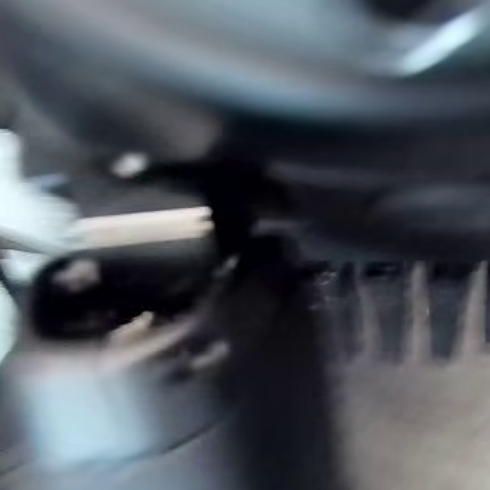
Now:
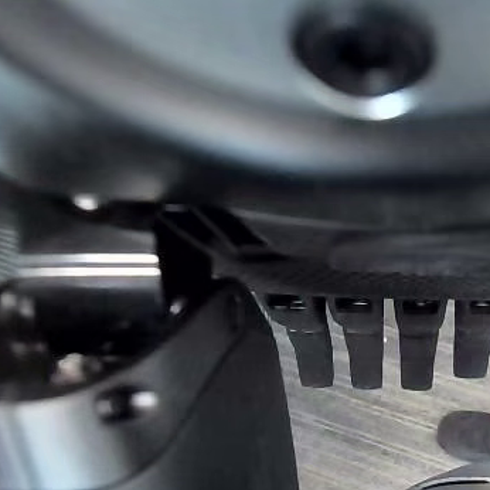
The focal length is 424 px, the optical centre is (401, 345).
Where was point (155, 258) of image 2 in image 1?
moved
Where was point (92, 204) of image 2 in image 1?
moved
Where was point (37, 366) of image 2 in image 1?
on the gripper
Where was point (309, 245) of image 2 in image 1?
on the gripper
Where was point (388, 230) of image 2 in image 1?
on the gripper
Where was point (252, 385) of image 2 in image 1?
on the gripper
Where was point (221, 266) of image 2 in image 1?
on the gripper
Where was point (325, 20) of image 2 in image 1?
out of view
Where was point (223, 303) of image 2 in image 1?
on the gripper
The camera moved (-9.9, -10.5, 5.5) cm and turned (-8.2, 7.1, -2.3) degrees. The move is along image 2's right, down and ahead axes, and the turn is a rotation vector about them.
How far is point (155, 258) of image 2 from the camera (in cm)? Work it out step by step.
In image 1: it moved, so can't triangulate
Depth ~ 5.5 cm
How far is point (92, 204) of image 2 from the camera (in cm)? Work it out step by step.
In image 1: it moved, so can't triangulate
Depth ~ 5.4 cm
